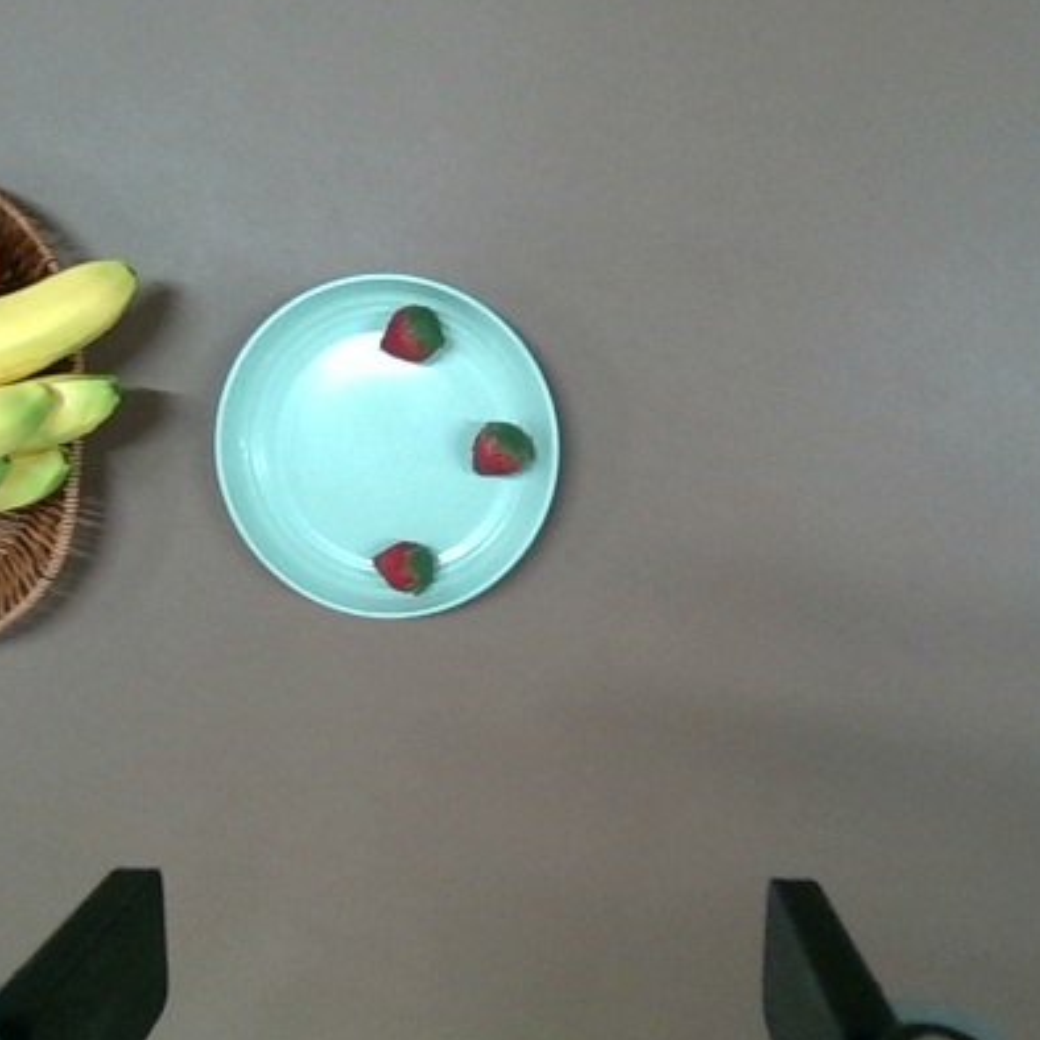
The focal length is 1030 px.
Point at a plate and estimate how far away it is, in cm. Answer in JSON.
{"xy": [344, 439], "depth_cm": 61.2}
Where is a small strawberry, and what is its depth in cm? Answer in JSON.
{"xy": [413, 339], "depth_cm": 57.7}
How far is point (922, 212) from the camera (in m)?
0.594
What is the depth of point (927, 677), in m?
0.639
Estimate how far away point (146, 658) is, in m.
0.638
